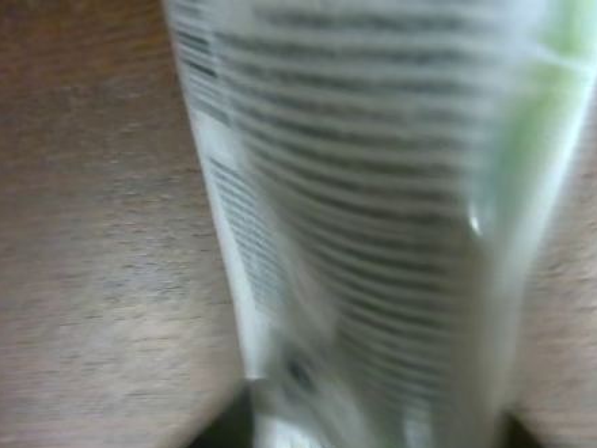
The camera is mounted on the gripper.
How far is the pale green packet at (388, 114) from my fingertips? Roughly is fine.

The pale green packet at (388, 114) lies roughly 6 cm from the fingertips.

